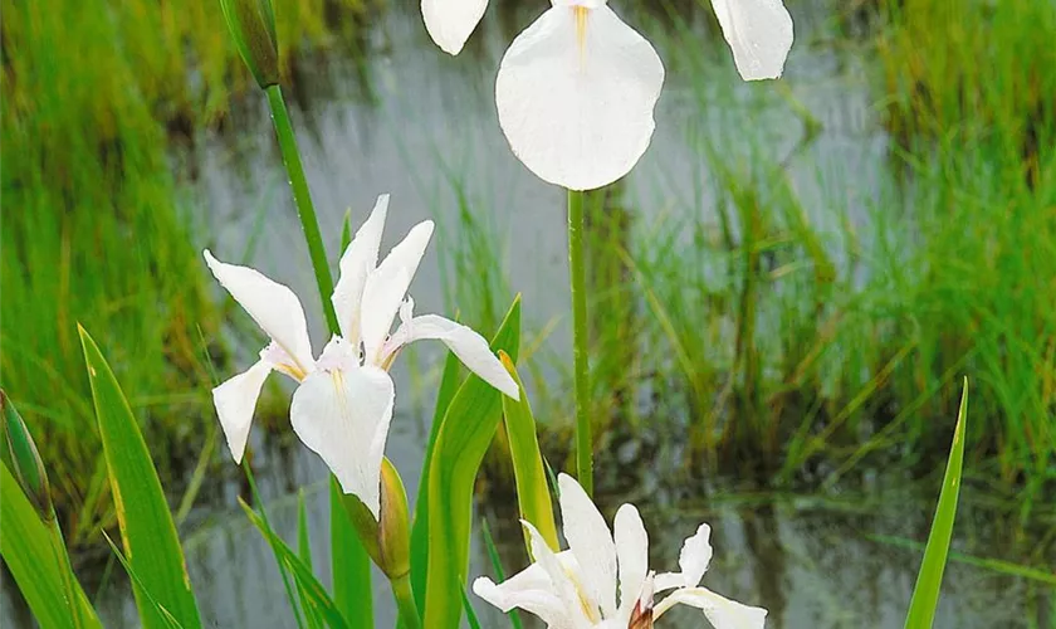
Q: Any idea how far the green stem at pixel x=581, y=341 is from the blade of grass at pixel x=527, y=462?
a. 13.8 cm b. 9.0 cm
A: b
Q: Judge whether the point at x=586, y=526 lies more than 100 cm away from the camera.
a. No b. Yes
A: a
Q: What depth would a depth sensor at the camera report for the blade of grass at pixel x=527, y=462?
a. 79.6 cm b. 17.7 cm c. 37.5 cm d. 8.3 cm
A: a
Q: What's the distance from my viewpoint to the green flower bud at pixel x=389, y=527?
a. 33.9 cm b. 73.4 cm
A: b
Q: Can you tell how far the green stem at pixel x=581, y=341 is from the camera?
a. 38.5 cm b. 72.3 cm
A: b
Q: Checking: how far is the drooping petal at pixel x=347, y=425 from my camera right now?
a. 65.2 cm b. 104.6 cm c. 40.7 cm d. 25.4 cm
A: a
